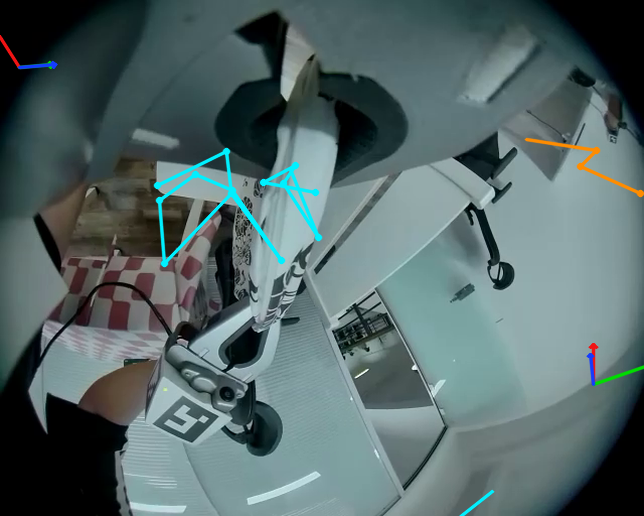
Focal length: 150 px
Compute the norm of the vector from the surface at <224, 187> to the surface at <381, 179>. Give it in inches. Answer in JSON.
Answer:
{"value_in": 16.8}
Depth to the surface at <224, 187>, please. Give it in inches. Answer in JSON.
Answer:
{"value_in": 15.1}
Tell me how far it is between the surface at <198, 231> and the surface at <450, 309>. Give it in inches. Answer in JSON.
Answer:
{"value_in": 73.1}
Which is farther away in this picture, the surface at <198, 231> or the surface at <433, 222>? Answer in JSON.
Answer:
{"value": "surface at <198, 231>"}
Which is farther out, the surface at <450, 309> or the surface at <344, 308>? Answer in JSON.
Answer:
{"value": "surface at <450, 309>"}
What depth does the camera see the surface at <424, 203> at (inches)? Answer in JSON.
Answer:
{"value_in": 6.7}
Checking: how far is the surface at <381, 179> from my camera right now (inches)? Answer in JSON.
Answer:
{"value_in": 8.7}
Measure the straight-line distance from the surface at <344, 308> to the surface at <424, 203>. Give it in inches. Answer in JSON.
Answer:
{"value_in": 8.7}
